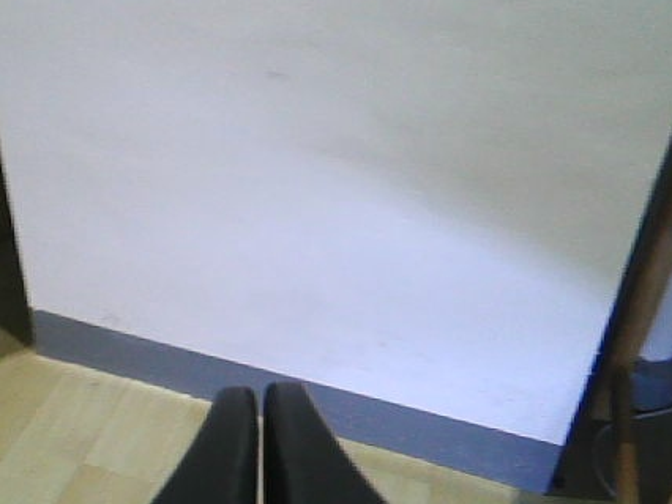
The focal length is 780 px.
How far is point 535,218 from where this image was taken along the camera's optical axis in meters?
1.01

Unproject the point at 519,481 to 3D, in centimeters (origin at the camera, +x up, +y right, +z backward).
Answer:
(-36.2, 28.7, -127.9)

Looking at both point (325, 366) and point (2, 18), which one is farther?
point (325, 366)

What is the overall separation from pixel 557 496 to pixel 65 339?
86.5 cm

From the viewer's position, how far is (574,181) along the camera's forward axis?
3.167 ft

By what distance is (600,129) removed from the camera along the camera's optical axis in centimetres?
92.1

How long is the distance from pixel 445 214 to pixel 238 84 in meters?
0.32

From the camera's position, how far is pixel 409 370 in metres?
1.21

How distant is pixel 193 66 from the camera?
39.29 inches

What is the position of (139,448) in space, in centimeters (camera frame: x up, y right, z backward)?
(-31.9, -31.8, -124.8)

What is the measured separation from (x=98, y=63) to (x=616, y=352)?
94.9cm

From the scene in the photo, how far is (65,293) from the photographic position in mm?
1313

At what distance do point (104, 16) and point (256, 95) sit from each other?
0.22m

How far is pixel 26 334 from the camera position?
1.45 m

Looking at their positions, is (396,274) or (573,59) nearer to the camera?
(573,59)

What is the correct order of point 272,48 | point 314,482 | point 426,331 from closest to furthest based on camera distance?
1. point 314,482
2. point 272,48
3. point 426,331

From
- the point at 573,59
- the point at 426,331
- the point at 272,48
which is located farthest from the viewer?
the point at 426,331

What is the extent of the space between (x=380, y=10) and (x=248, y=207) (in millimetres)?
343

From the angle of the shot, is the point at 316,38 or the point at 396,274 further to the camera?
the point at 396,274

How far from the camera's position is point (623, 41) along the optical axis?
862mm

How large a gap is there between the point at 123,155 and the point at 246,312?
313mm

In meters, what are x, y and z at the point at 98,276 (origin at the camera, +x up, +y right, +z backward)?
(-0.041, -0.392, -1.265)

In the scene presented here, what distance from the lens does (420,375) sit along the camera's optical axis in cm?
121.0
